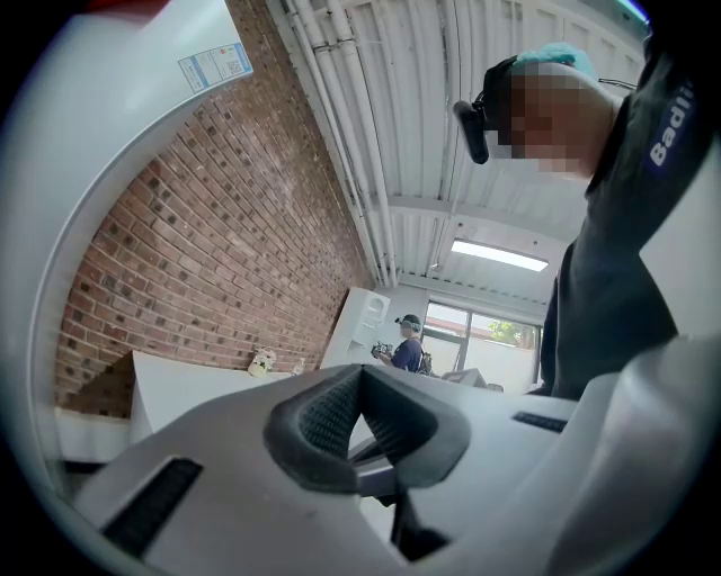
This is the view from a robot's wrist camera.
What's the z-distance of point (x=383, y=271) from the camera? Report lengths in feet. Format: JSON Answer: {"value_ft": 9.7}
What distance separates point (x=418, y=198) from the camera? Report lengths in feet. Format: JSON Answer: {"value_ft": 5.8}
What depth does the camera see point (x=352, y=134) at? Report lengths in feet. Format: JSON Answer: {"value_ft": 3.6}
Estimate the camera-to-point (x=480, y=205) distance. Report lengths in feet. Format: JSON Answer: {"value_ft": 5.1}
